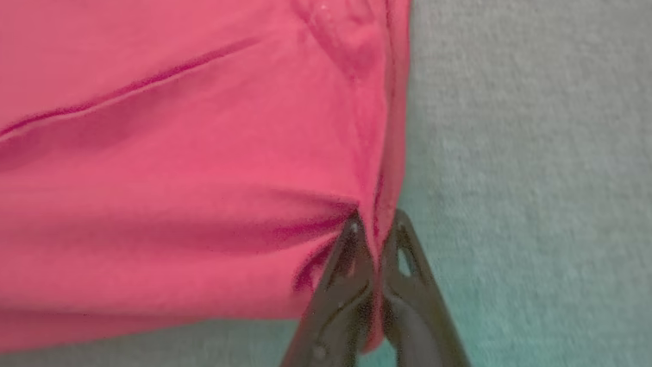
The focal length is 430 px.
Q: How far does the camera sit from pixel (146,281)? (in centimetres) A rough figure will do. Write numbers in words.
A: Twelve centimetres.
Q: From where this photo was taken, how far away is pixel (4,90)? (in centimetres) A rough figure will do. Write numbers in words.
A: Sixteen centimetres.
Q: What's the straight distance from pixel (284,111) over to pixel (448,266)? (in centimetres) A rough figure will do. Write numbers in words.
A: Seven centimetres.
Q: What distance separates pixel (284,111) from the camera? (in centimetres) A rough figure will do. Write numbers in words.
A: Fourteen centimetres.
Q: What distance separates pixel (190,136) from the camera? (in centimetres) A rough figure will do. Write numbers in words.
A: Fourteen centimetres.
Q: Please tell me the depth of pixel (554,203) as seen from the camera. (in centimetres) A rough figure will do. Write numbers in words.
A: Thirteen centimetres.
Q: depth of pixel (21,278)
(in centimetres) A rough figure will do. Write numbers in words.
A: Twelve centimetres.
